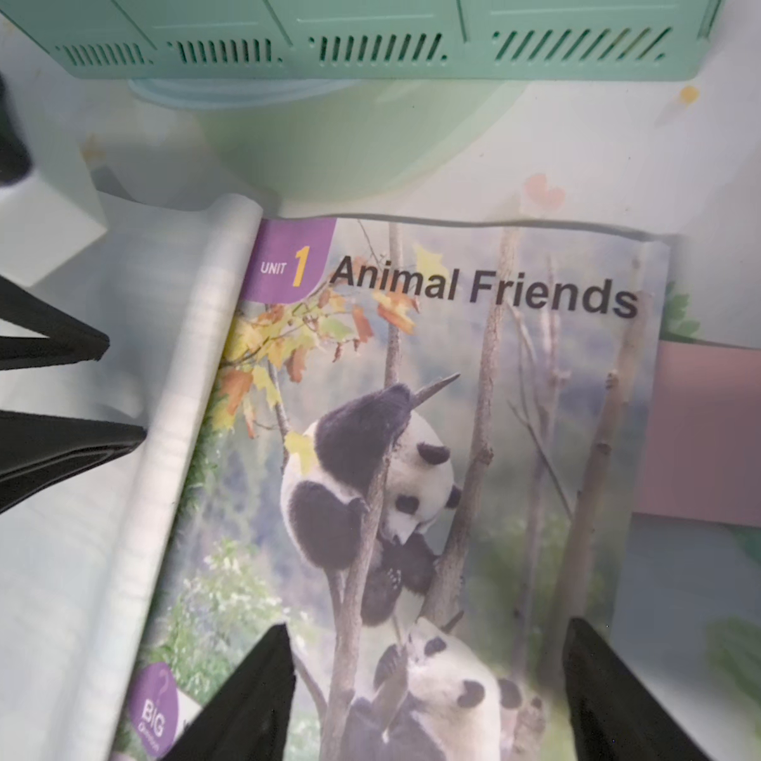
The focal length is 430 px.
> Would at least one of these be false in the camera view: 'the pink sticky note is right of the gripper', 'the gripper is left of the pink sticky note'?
no
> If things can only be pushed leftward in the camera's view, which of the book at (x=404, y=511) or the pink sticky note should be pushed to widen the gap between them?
the book
